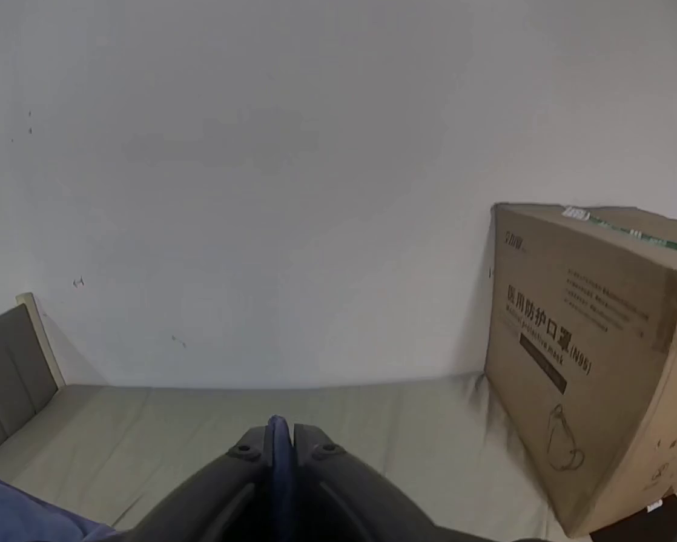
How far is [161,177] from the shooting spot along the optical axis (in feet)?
2.653

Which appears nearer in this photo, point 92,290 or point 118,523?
point 118,523

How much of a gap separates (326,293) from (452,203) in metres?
0.404

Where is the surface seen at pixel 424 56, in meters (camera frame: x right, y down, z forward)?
(0.231, -0.530, 0.743)

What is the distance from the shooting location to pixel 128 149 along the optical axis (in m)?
0.784

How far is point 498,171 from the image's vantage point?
82.6 centimetres

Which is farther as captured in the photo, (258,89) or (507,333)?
(507,333)

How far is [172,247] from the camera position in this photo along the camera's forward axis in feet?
2.833

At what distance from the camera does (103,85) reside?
72.5 centimetres

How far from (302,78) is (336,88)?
8.6 centimetres

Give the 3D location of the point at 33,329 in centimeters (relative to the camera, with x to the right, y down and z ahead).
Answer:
(-105.9, 19.6, 86.2)

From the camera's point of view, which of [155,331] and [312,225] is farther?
[155,331]

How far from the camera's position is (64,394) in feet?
2.966

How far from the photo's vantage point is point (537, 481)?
0.557 metres

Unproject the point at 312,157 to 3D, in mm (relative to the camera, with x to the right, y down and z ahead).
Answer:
(-59, -277, 811)

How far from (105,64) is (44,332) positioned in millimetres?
957

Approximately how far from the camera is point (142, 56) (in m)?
0.713

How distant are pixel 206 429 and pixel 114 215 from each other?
656mm

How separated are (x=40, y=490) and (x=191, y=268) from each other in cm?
72.9

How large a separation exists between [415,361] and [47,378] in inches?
49.92

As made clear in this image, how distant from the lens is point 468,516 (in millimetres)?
508
